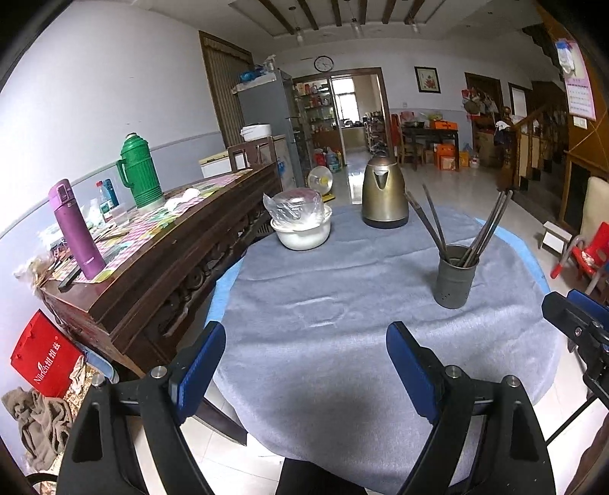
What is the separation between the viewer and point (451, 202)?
7.184 ft

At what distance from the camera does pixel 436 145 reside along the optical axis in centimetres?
338.4

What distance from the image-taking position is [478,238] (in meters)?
0.34

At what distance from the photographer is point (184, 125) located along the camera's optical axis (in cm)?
165.9

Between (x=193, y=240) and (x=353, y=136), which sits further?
(x=353, y=136)

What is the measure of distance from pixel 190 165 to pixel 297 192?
169.2cm

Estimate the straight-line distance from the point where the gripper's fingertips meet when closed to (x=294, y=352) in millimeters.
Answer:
283

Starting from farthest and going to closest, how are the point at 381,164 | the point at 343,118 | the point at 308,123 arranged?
the point at 343,118
the point at 308,123
the point at 381,164

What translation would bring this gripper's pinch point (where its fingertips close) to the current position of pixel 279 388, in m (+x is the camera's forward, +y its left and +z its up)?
(0.199, 0.039, -0.165)

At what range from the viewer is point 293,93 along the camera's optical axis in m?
2.93

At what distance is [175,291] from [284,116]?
9.185ft

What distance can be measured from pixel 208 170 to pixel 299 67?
3487 mm

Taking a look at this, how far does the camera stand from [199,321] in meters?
0.54

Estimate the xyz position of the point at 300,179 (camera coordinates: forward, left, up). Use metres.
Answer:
(2.943, 0.046, 1.069)

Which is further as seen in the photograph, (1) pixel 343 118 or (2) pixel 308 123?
(1) pixel 343 118

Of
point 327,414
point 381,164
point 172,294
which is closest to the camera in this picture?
point 327,414

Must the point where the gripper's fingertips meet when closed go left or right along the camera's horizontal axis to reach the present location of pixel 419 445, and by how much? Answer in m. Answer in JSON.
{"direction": "right", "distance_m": 0.150}

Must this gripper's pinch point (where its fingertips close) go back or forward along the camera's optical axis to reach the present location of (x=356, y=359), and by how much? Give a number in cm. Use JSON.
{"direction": "forward", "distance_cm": 21.8}

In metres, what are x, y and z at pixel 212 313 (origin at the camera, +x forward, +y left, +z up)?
(0.504, 0.211, -0.120)

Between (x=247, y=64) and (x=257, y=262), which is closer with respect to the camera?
(x=257, y=262)

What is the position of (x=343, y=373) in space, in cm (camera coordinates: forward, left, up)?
(33.2, -6.2, -17.4)

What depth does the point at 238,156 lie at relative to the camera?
1.65 metres

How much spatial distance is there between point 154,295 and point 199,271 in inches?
6.82

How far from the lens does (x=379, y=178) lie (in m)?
0.62

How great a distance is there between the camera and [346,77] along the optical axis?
3.47 metres

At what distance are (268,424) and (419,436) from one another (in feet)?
0.70

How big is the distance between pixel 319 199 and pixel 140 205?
0.69 metres
